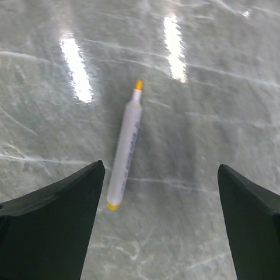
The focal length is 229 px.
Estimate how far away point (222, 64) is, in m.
0.18
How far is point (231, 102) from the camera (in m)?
0.19
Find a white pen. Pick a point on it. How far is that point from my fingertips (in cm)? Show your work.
Where the fingertips would meet: at (161, 168), depth ~ 14.9 cm
White pen: at (126, 148), depth ~ 18.6 cm
Ahead = object depth - fingertip depth = 18.6 - 14.9 = 3.7 cm
Right of the fingertips ~ -3.0 cm
Down from the fingertips ~ -1.2 cm
Straight-line distance = sqrt(ahead**2 + right**2 + down**2) = sqrt(3.7**2 + (-3.0)**2 + (-1.2)**2) = 4.9 cm
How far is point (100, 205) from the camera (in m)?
0.21
